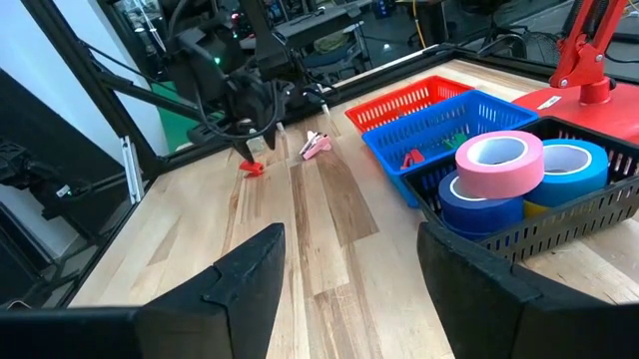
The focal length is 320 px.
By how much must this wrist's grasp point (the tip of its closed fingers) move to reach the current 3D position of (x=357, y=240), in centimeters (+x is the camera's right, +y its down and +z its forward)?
(2.1, 4.6, 22.4)

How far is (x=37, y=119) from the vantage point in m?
1.94

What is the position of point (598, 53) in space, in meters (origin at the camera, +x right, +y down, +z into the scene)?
(0.268, -0.124, 0.315)

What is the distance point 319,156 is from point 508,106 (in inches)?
11.28

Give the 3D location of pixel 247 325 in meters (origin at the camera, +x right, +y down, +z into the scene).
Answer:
(-0.017, 0.032, 0.069)

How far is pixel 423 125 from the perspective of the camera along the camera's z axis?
0.41 meters

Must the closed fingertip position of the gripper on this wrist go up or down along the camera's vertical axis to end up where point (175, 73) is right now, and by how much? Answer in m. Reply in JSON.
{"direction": "up", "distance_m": 0.142}

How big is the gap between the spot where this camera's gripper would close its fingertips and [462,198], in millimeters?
177

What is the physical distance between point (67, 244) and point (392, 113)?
3507 millimetres

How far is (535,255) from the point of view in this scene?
0.24 metres

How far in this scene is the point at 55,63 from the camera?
2465mm

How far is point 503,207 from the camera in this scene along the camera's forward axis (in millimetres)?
242

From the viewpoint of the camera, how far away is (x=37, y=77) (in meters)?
2.34

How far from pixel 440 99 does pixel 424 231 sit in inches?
17.42

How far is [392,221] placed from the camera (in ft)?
1.11

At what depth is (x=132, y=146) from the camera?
699 millimetres

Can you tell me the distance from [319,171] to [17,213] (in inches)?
127.80

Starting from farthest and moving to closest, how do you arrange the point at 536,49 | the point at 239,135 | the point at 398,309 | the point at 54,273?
the point at 54,273 > the point at 536,49 > the point at 239,135 > the point at 398,309

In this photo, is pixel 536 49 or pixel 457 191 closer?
pixel 457 191

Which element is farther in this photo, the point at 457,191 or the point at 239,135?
the point at 239,135

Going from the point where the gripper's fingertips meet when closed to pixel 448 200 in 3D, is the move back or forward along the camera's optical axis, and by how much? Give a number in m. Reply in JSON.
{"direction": "forward", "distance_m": 0.151}

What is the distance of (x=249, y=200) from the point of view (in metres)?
0.49

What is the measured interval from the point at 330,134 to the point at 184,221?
11.52 inches

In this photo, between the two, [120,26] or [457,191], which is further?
[120,26]

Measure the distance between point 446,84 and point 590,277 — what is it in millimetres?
329

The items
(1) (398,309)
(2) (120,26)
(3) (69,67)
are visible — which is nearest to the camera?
(1) (398,309)

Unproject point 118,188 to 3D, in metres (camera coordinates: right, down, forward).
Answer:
(-0.489, 0.024, 0.748)
